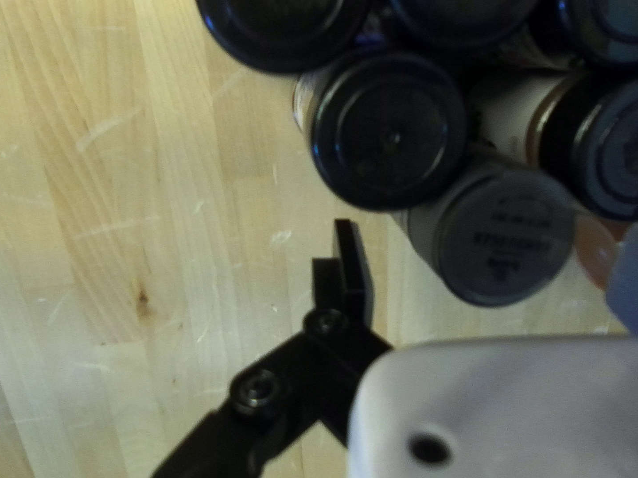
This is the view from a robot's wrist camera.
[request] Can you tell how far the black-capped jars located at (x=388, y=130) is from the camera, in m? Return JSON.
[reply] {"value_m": 0.124}
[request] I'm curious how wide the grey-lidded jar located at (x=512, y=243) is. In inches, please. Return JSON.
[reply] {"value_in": 1.6}
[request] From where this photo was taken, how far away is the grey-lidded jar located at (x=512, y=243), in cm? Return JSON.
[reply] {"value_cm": 13.5}
